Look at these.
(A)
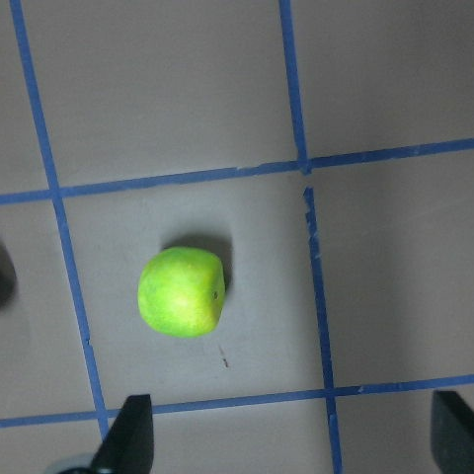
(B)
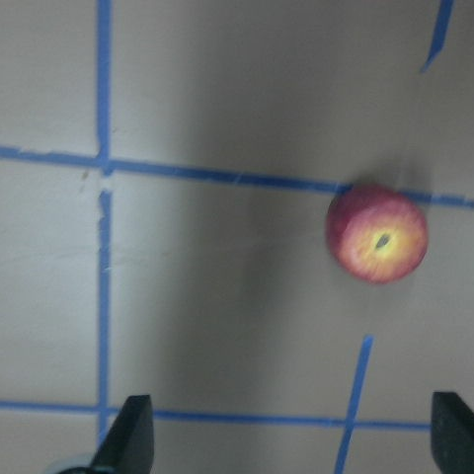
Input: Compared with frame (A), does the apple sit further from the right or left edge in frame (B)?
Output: left
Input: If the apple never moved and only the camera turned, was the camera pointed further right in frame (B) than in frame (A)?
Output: no
